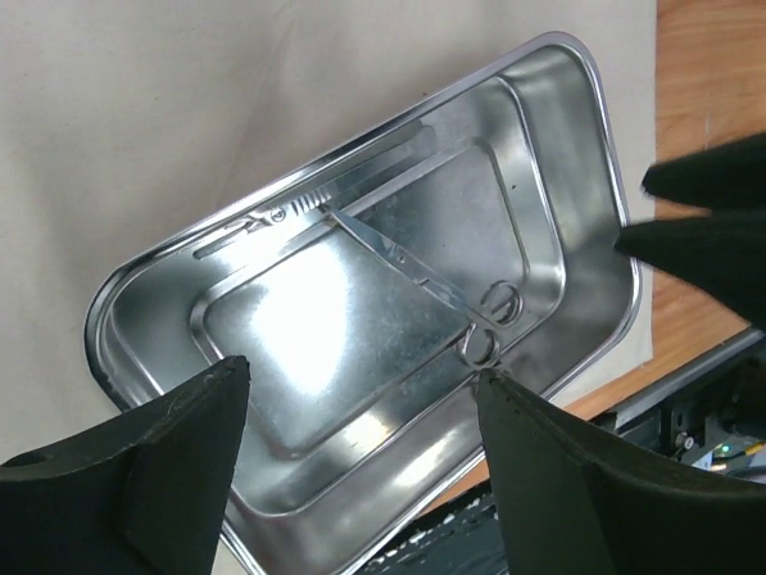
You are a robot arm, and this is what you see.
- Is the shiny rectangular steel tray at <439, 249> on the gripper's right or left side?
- right
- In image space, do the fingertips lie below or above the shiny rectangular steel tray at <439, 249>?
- below
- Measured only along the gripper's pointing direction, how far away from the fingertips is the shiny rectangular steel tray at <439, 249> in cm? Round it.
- around 11cm
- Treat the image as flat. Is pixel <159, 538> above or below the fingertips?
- below
